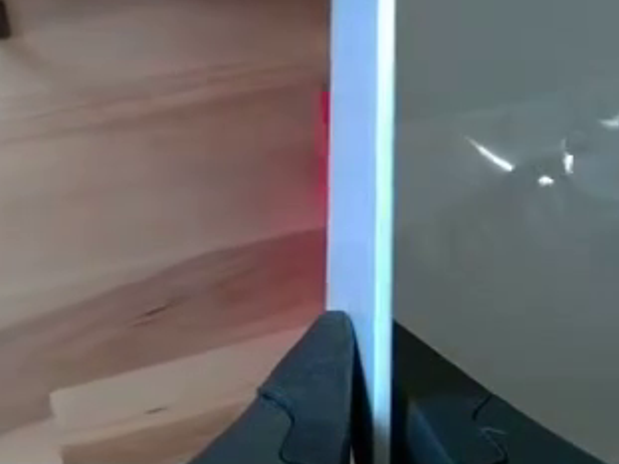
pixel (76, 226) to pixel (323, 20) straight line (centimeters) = 16
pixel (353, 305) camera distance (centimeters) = 10
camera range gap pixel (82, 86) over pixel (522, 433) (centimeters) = 23
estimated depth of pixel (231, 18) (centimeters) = 32
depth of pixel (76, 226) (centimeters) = 29
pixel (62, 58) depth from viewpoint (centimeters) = 30
